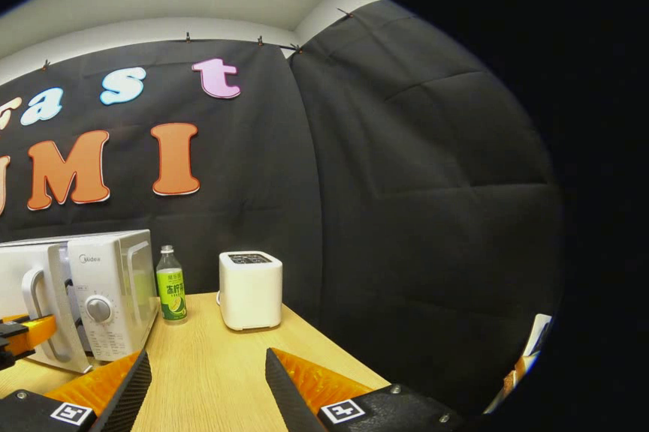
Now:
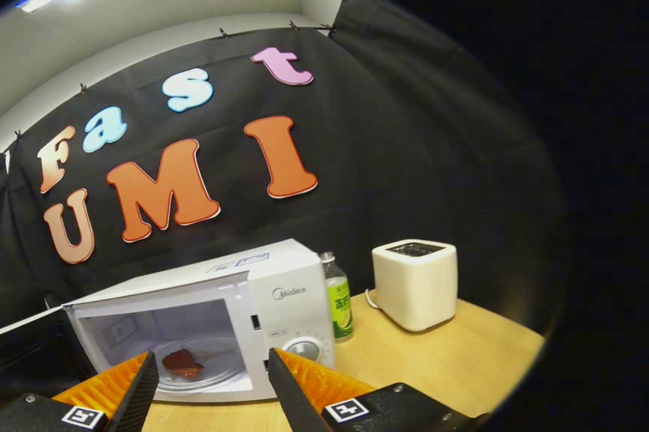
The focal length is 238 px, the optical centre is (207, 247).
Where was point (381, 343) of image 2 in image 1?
[203, 332]
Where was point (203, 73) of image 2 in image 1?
[142, 73]
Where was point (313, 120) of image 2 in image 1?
[218, 132]
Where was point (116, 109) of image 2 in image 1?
[59, 91]
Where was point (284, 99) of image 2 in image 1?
[200, 109]
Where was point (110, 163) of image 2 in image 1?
[36, 138]
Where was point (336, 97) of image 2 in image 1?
[251, 115]
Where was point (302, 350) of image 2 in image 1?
[97, 308]
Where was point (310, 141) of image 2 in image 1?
[206, 151]
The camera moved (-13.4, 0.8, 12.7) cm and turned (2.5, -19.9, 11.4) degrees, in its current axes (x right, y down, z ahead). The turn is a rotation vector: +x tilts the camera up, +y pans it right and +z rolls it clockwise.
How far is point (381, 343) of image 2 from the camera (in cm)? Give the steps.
Match in image 1: (203, 332)
Lens distortion: too large to triangulate
Estimated depth ≈ 33.3 cm
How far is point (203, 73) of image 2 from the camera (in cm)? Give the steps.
Match in image 1: (142, 73)
Lens distortion: too large to triangulate
Estimated depth ≈ 65.4 cm
